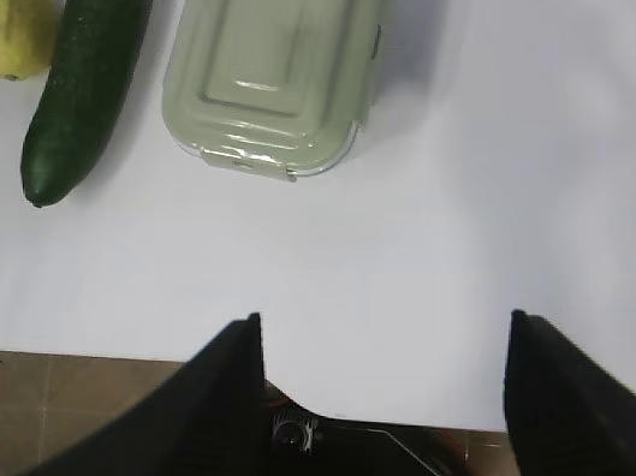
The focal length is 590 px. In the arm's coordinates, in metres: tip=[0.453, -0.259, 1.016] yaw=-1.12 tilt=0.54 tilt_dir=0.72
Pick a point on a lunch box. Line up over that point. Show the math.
Lunch box: pixel (283, 67)
Where the gripper would land: (433, 313)
Gap right in the image ~ -0.068 m
Gap up in the image ~ 0.121 m
Image right, in the arm's axes = (cos(yaw), sin(yaw)) = (cos(-1.12), sin(-1.12)) = (0.436, -0.900)
Image up, in the arm's axes = (-sin(yaw), cos(yaw)) = (0.900, 0.436)
Move = gap right * image right + gap up * image up = -0.068 * (0.436, -0.900) + 0.121 * (0.900, 0.436) = (0.079, 0.114) m
New position = tip + move = (0.453, -0.259) + (0.079, 0.114) = (0.532, -0.145) m
Length of the move = sqrt(0.079**2 + 0.114**2) = 0.139 m
Lined up to begin with (within 0.02 m)? 0.139 >= 0.02, so no
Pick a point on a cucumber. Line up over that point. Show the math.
Cucumber: pixel (84, 81)
Where the gripper would land: (433, 313)
Gap right in the image ~ -0.190 m
Gap up in the image ~ 0.130 m
Image right, in the arm's axes = (cos(yaw), sin(yaw)) = (cos(-1.12), sin(-1.12)) = (0.436, -0.900)
Image up, in the arm's axes = (-sin(yaw), cos(yaw)) = (0.900, 0.436)
Move = gap right * image right + gap up * image up = -0.190 * (0.436, -0.900) + 0.130 * (0.900, 0.436) = (0.034, 0.228) m
New position = tip + move = (0.453, -0.259) + (0.034, 0.228) = (0.487, -0.031) m
Length of the move = sqrt(0.034**2 + 0.228**2) = 0.231 m
Lined up to begin with (within 0.02 m)? 0.231 >= 0.02, so no
